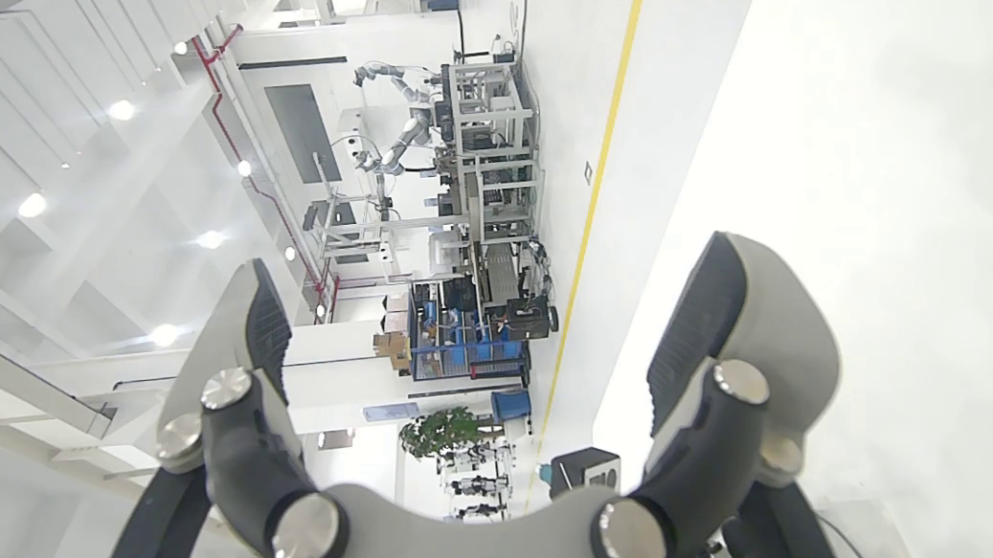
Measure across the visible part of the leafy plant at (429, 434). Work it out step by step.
True size ≈ 109.1 cm
Opposite edges: (401, 445), (477, 418)
Size in pixels = √((477 - 401)² + (445 - 418)²) = 81 px
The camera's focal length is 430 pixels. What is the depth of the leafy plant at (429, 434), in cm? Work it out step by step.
Distance from the camera = focal length · true size / size in pixels = 430 · 109.1 / 81 = 579.2 cm
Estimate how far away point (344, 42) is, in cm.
599.2
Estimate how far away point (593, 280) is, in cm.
296.6
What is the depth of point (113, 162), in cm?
424.2
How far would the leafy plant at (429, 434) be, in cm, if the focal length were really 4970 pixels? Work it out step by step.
Distance from the camera = focal length · true size / size in pixels = 4970 · 109.1 / 81 = 6694.2 cm
